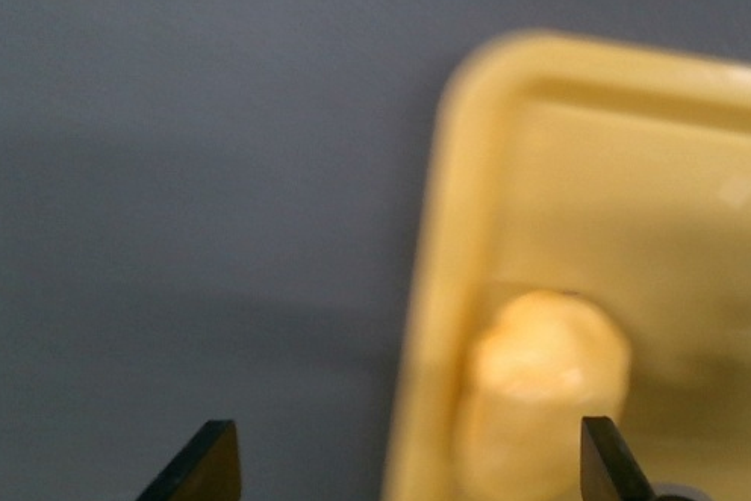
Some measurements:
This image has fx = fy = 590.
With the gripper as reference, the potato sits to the right.
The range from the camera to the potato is 22.5cm.
